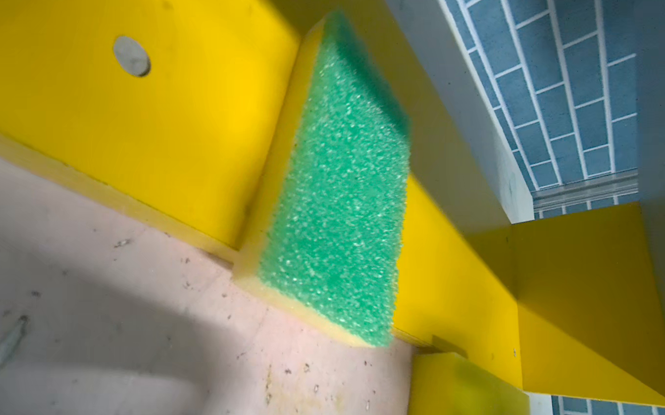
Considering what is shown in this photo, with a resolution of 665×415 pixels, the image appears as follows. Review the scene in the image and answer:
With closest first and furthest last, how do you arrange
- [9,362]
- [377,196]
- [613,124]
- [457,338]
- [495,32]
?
1. [9,362]
2. [377,196]
3. [457,338]
4. [495,32]
5. [613,124]

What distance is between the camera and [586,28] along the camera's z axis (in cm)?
49.3

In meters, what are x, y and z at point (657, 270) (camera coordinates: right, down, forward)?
(0.312, 0.060, 0.348)

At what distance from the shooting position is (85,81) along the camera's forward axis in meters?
0.083

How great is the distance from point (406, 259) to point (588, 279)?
0.997 ft

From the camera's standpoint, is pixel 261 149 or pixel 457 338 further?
pixel 457 338

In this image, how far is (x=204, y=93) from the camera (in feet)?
0.363

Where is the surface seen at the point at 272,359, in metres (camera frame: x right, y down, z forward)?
(-0.024, 0.057, 0.122)

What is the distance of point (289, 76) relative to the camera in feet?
0.485

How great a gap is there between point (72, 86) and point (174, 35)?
0.122ft

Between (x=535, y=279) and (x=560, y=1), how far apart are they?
1.034 feet

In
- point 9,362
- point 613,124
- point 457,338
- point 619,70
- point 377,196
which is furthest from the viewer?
point 613,124

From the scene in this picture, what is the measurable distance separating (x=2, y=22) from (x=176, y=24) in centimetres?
4.5

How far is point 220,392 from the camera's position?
0.334ft

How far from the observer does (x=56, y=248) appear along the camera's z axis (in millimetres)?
78

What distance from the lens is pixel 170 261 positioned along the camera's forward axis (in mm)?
100

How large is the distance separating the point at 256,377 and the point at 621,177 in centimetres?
84.6

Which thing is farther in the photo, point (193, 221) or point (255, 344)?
point (255, 344)

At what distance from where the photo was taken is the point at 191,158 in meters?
0.101

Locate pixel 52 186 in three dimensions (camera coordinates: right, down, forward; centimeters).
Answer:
(-7.3, -0.5, 8.1)

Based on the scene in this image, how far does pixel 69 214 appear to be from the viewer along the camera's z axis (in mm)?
82

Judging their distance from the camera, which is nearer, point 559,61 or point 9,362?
point 9,362

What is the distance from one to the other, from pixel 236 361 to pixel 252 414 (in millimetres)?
20
